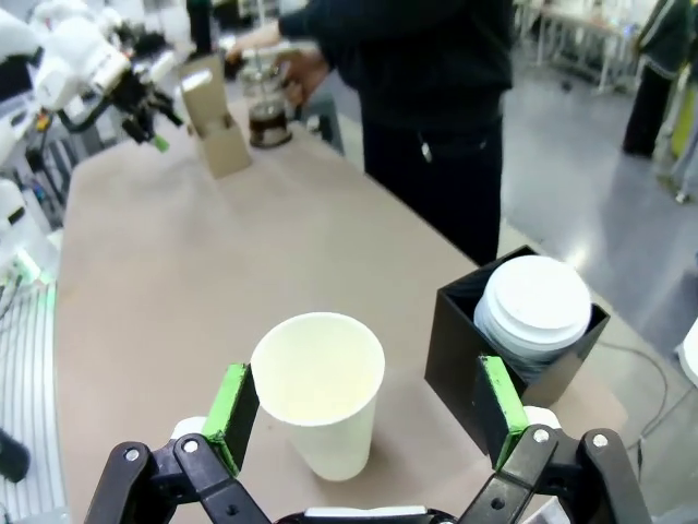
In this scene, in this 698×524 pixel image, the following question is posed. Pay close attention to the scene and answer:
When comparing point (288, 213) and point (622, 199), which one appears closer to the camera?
point (288, 213)

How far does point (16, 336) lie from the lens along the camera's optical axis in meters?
0.675

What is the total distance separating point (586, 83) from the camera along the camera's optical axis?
379.8cm

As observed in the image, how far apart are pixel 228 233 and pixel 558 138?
9.810 feet

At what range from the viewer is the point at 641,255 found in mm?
1772

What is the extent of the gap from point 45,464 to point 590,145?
3.539m

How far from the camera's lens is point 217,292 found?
0.537m

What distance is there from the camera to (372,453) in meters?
0.364

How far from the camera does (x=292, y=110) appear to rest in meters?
0.846

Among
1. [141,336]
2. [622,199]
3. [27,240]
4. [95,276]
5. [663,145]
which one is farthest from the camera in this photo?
[663,145]

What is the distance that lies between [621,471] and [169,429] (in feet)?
1.432

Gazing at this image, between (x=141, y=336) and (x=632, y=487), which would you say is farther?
(x=141, y=336)

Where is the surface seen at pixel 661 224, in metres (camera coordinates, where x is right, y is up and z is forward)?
(1.970, 0.297, 1.947)

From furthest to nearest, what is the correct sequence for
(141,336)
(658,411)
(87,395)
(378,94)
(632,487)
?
(658,411) → (378,94) → (141,336) → (87,395) → (632,487)

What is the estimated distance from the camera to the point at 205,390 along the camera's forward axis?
1.400 ft

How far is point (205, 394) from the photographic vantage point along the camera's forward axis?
1.386 ft

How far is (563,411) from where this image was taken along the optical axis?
14.52 inches

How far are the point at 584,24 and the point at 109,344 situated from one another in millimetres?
4835

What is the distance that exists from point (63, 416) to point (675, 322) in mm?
2199

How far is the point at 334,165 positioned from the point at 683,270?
83.31 inches

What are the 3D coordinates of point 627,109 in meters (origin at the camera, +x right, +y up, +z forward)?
(2.989, 1.735, 3.272)

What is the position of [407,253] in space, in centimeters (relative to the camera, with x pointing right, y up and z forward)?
(8.2, 2.5, 56.1)

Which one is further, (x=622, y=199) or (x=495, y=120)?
(x=622, y=199)
